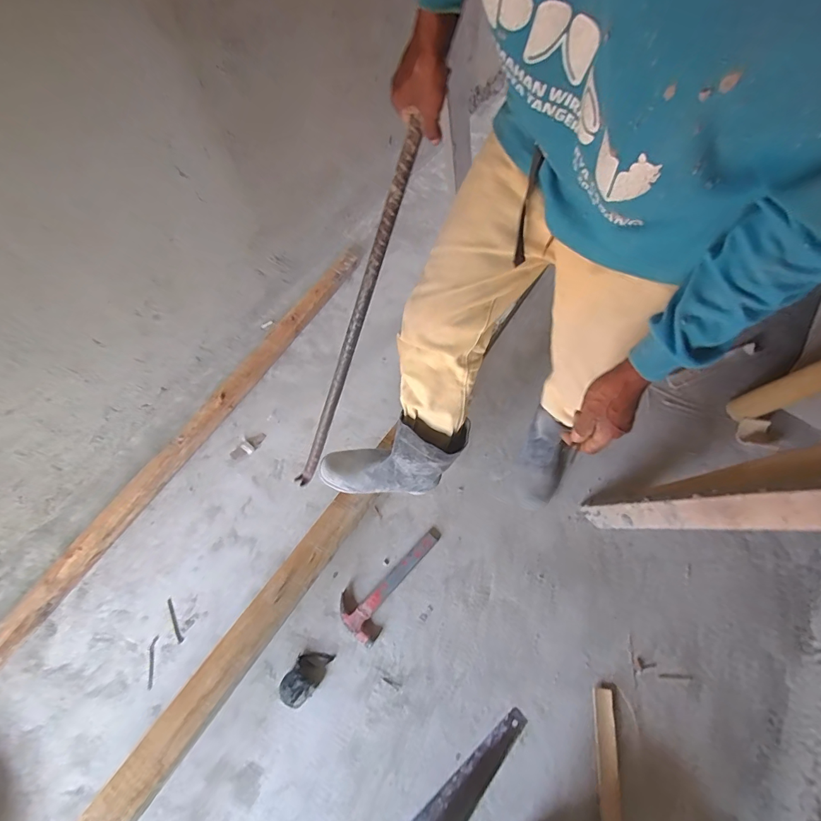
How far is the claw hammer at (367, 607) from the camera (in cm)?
99.5
